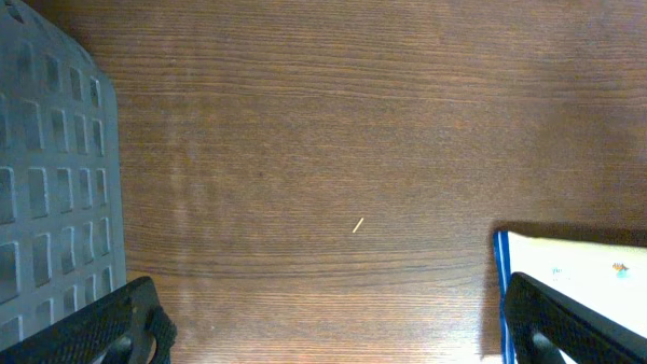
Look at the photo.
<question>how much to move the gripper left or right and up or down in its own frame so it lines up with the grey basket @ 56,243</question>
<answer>You'd move 174 mm left and 64 mm down.</answer>
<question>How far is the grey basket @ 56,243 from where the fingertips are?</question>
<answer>It measures 212 mm.</answer>
